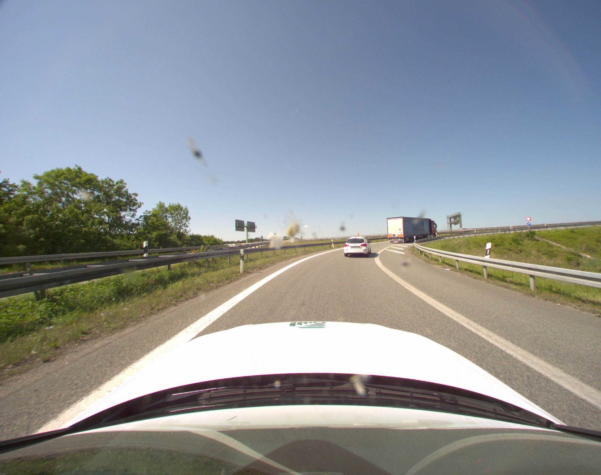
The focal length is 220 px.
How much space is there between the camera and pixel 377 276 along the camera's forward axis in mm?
8713

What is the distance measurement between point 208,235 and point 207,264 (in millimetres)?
37498

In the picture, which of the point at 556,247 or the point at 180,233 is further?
the point at 556,247

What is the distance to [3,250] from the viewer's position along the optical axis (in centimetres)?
1225

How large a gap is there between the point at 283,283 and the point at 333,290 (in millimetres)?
1814

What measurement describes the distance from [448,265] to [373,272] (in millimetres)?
4981

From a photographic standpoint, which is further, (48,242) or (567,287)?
(48,242)

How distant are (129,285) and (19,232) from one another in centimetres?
1472

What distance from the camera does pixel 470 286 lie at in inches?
274

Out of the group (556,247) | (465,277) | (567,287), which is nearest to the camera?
(567,287)

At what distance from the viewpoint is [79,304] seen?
16.0ft

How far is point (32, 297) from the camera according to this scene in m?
4.74

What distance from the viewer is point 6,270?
442 inches

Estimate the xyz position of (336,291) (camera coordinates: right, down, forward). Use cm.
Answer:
(93, 158, 655)

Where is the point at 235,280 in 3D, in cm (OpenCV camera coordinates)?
(-250, 156, 810)

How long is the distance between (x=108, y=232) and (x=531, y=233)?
213 feet

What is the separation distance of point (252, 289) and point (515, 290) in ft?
25.4

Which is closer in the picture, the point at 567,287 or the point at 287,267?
the point at 567,287

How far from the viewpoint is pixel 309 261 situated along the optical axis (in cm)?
1448

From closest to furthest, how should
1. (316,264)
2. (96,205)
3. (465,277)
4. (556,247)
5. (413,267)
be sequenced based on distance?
(465,277), (413,267), (316,264), (96,205), (556,247)

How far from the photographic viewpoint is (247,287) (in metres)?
6.94

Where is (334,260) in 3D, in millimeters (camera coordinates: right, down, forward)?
(1933, 1576, 14653)

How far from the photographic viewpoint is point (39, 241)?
1533 centimetres
